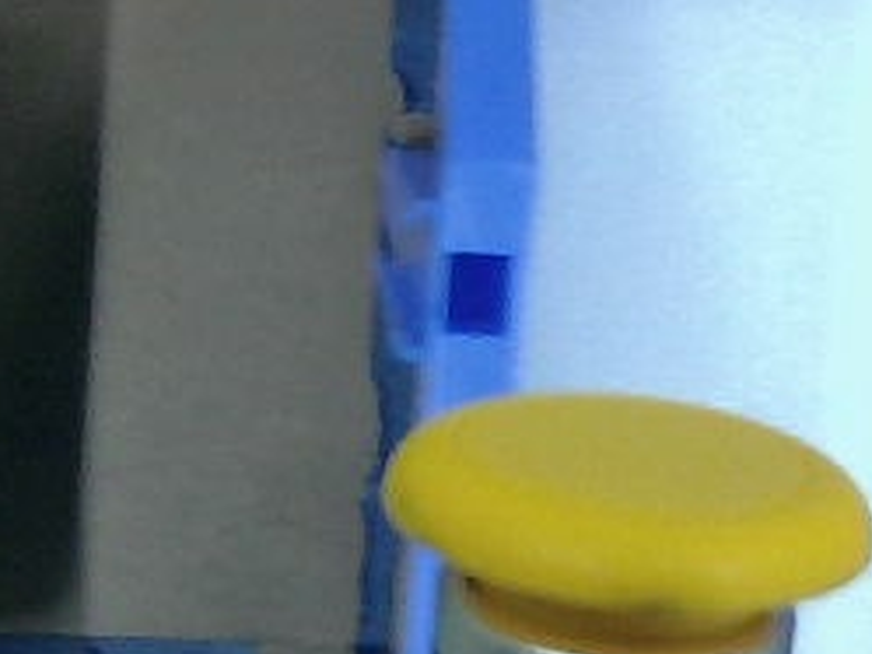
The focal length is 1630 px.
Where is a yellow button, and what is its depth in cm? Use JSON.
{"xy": [660, 519], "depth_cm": 13.3}
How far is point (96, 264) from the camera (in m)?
0.333
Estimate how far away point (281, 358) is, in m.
0.339
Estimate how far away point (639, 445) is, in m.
0.146
